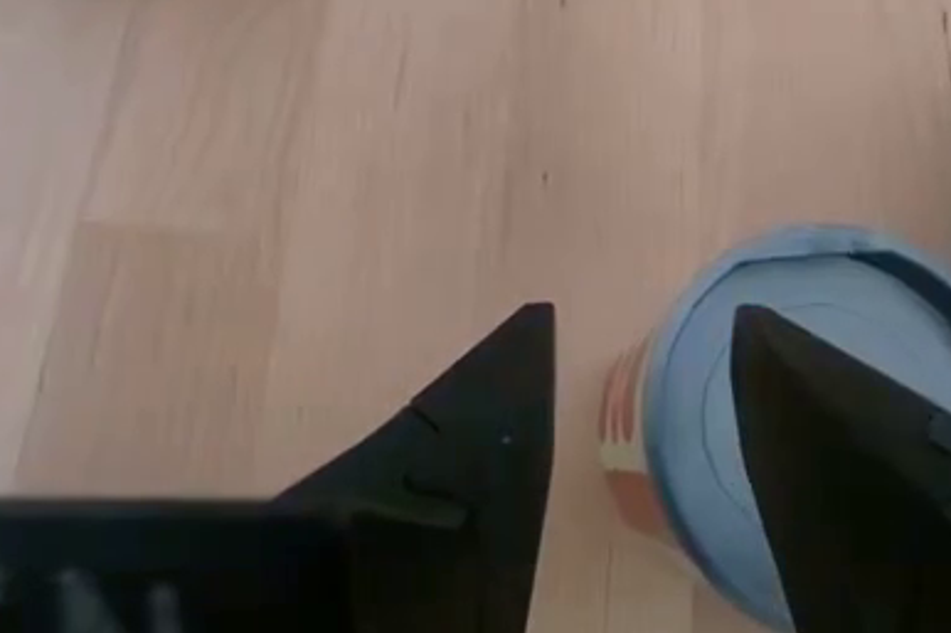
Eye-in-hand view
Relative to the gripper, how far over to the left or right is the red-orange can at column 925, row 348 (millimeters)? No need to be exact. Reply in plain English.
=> Approximately 41 mm right.
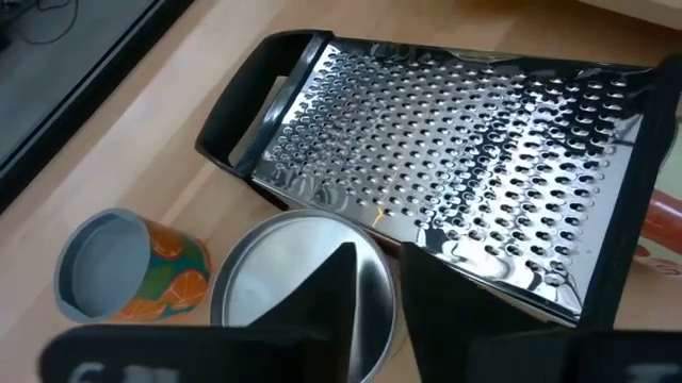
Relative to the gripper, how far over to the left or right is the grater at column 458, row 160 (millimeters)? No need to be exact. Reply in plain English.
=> Approximately 41 mm right.
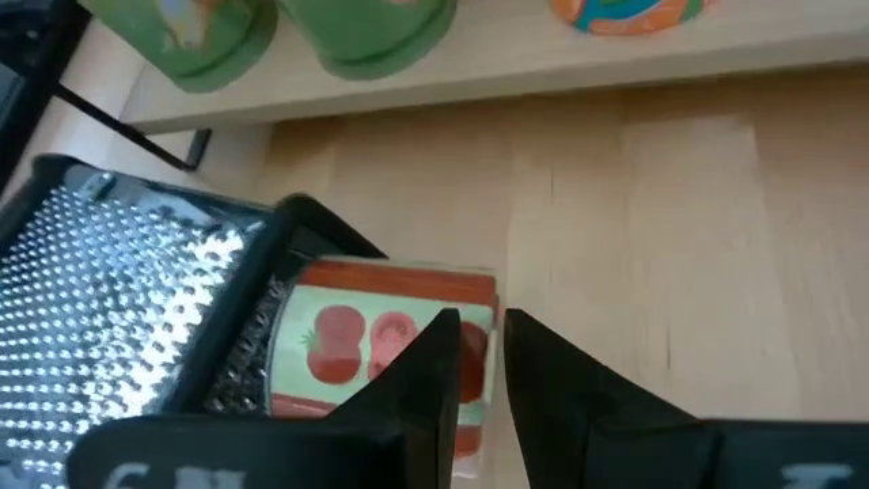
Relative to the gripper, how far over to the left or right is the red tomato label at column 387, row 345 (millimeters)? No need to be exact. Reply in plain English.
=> Approximately 23 mm left.
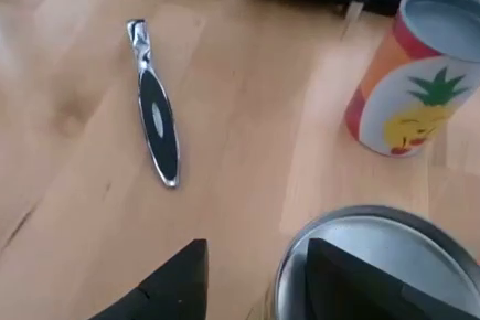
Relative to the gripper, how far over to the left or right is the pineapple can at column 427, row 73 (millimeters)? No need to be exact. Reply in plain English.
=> Approximately 96 mm right.
